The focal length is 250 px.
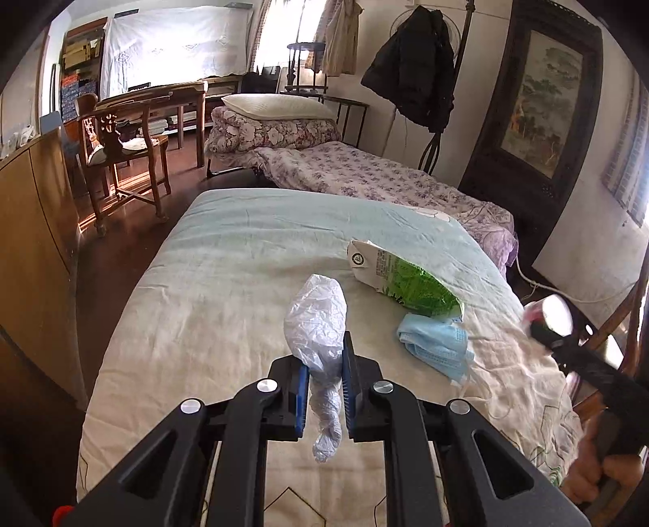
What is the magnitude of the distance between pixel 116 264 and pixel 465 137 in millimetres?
1957

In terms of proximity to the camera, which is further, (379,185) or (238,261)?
(379,185)

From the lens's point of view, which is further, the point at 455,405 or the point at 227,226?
the point at 227,226

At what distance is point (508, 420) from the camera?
151 millimetres

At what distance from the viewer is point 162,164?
47.23 inches

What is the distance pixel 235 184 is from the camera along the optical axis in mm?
1539

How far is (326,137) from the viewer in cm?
143.9

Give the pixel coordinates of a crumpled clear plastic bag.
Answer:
[319,324]

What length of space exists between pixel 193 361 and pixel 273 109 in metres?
1.432

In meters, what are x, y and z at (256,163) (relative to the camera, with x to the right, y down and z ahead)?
(-0.336, -0.546, 1.086)

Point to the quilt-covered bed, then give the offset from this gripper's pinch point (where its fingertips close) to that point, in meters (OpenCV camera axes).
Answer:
[252, 264], offset (-0.076, -0.048, 0.118)

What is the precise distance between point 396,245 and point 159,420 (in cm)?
31.7

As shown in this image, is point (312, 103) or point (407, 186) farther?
point (312, 103)

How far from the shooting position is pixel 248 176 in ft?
5.439

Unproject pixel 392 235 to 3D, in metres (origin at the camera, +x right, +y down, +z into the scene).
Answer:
(0.090, -0.056, 0.332)

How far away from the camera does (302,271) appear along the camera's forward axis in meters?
0.251

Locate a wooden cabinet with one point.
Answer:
(33, 227)

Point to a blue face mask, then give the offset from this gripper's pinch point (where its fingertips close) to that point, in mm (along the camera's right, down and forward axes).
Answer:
(436,345), offset (90, 21, 53)

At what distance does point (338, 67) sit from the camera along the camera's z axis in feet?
4.155

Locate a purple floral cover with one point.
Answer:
(365,178)

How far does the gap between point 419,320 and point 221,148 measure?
1371 millimetres

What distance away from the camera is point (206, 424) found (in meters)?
0.060
